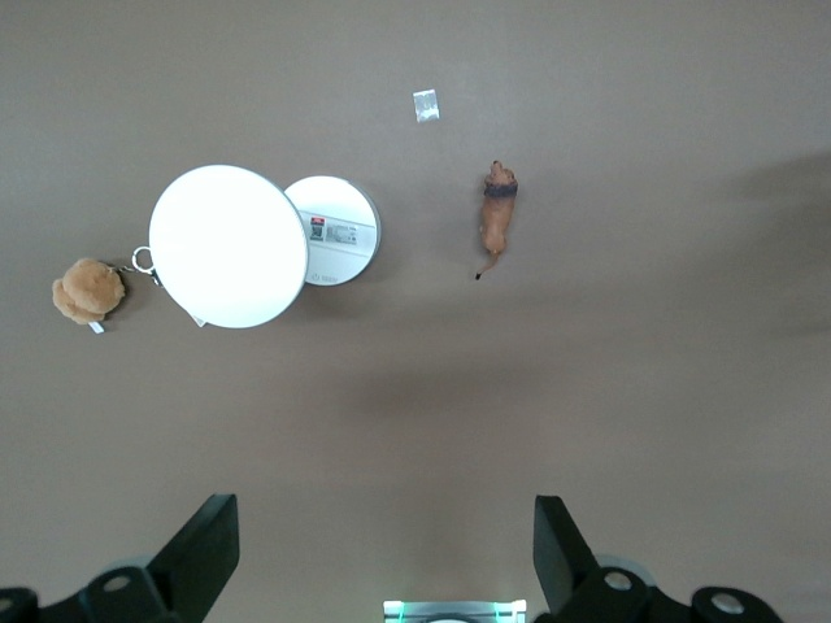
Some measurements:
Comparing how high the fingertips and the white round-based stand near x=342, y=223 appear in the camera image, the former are lower.
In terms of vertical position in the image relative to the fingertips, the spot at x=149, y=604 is further down.
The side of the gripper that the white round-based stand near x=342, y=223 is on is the left.
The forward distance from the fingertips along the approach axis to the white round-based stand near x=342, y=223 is 0.394 metres.
